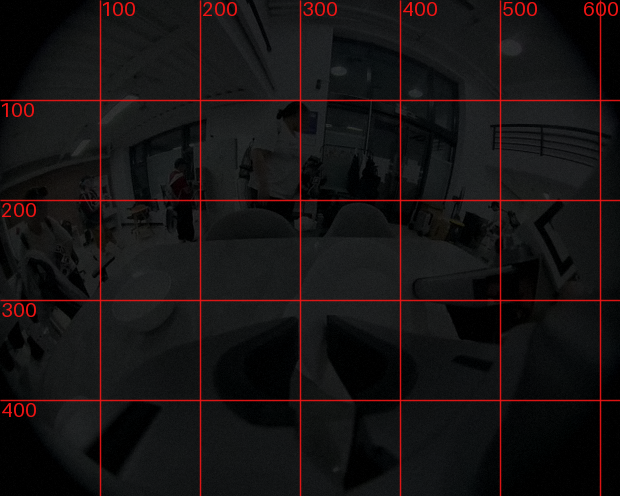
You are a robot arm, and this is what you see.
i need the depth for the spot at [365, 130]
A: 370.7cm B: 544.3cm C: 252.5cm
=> C
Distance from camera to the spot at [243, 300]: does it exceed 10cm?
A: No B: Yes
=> B
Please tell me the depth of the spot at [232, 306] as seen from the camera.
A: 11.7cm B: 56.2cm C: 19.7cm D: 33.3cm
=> C
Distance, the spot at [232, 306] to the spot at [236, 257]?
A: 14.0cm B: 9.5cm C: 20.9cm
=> A
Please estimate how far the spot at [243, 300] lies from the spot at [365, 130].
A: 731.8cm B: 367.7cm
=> B
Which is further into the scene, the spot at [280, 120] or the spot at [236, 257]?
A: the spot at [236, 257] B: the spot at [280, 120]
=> B
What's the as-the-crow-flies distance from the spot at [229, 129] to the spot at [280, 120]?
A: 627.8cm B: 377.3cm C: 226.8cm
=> C
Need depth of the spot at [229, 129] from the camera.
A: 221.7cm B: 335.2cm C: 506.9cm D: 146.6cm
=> A
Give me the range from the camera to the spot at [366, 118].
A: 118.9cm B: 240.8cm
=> B
